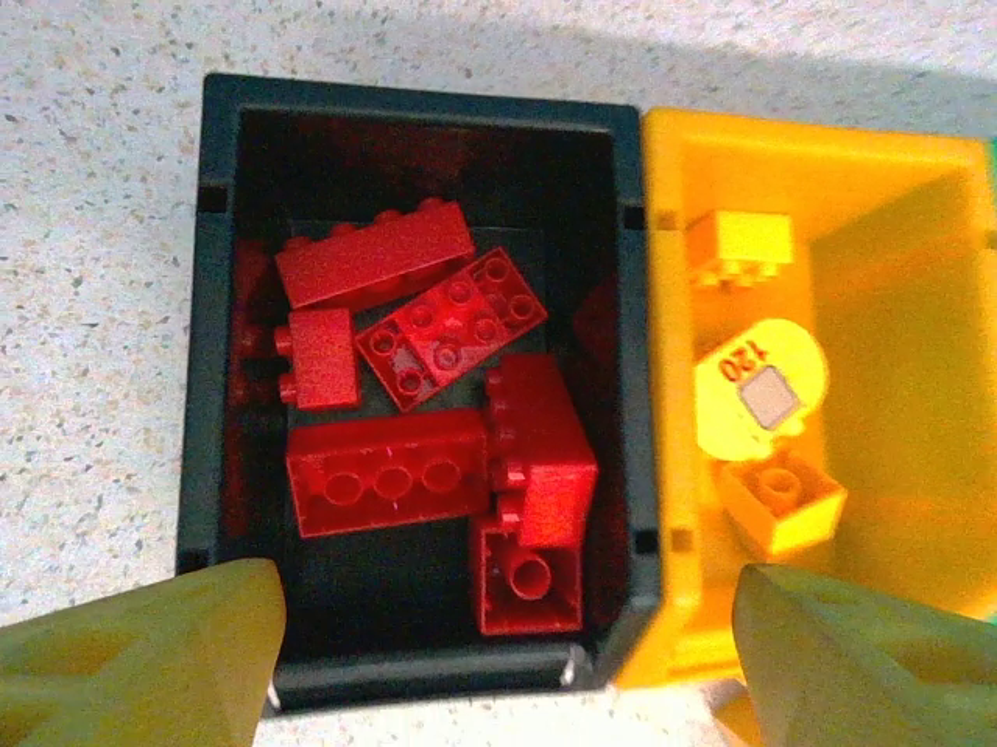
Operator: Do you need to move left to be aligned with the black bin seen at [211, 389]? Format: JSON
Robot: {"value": true}
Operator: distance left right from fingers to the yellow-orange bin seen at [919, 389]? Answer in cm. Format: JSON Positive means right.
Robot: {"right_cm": 14.5}
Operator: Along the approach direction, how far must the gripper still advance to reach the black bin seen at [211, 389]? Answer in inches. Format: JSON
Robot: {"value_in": 2.4}
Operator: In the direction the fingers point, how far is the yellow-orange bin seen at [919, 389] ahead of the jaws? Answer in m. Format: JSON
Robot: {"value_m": 0.121}
